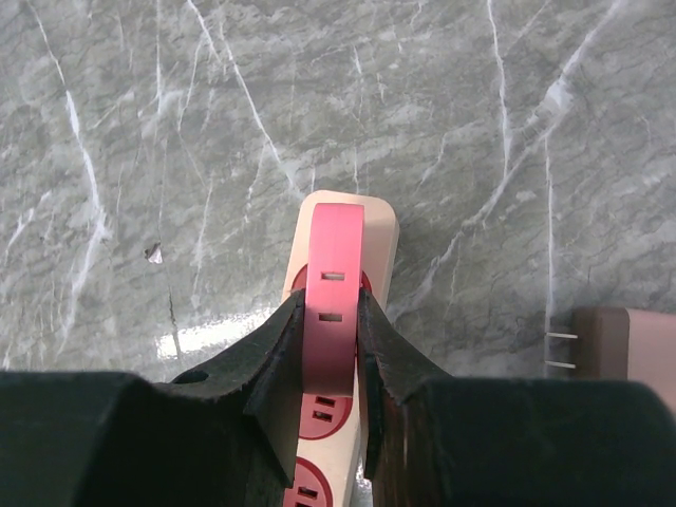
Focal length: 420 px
Depth-wise, of the pink plug at [334, 264] and the strip at [378, 238], the nearer is the pink plug.
Of the spot at [90, 240] and the tan plug at [623, 354], the more distant from the viewpoint is the spot at [90, 240].
The segment joining the strip at [378, 238] and the pink plug at [334, 264] has a length of 6 cm.
